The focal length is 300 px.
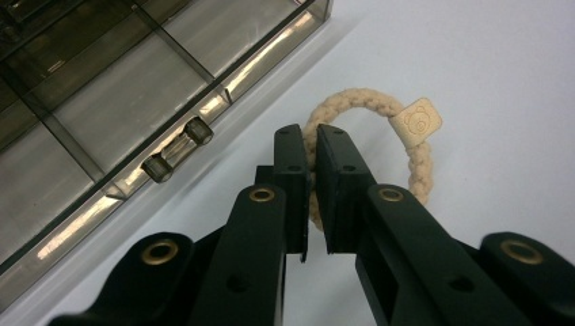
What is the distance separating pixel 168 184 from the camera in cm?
15.1

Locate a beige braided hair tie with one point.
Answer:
[336, 102]

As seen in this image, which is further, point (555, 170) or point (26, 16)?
point (555, 170)

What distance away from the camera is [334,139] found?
95mm

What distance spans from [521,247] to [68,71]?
0.197 metres

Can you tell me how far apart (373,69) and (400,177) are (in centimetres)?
6.3

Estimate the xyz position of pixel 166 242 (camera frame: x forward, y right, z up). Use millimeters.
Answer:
(61, -25, -16)

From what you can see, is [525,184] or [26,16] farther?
[525,184]

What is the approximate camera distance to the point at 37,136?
155 millimetres

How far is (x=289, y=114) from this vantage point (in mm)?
159

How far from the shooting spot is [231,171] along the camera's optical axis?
0.498 ft

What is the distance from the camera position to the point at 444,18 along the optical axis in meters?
0.174

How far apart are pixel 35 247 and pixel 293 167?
11.4 centimetres

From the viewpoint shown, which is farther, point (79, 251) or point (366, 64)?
point (366, 64)

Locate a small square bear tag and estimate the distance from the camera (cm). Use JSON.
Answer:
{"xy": [418, 122], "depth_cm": 10.6}

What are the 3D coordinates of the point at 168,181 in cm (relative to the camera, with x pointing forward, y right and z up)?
(15.1, -6.1, -0.9)

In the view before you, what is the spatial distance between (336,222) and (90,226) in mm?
125

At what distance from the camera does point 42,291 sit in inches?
5.46

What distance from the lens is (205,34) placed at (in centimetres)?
17.1
